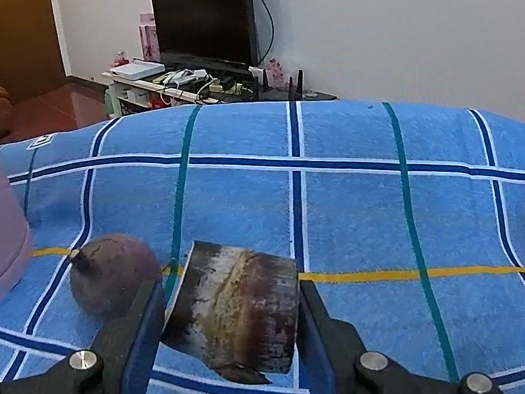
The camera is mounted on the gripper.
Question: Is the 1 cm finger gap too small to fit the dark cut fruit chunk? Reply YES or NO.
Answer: YES

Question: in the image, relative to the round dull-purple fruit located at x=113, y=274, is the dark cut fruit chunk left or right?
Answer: right

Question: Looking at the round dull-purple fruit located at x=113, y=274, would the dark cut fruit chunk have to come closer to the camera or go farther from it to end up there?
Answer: farther

